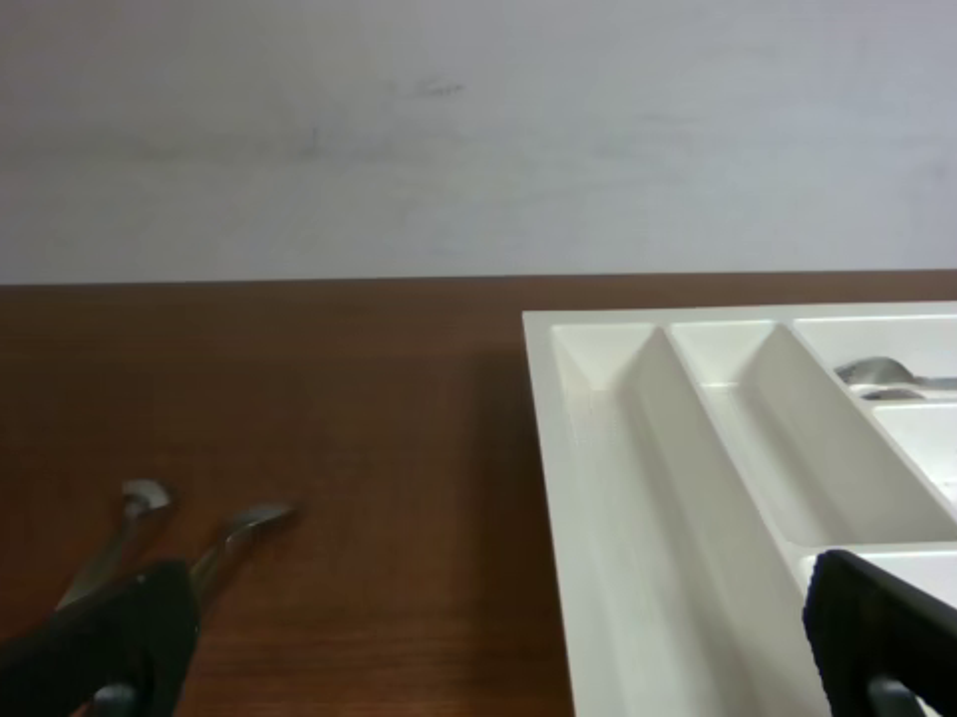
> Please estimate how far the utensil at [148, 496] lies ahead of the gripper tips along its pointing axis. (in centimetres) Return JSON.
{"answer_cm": 21.3}
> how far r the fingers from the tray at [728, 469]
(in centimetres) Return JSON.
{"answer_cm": 24.0}
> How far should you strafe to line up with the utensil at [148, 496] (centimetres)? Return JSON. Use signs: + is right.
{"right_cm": -19.6}
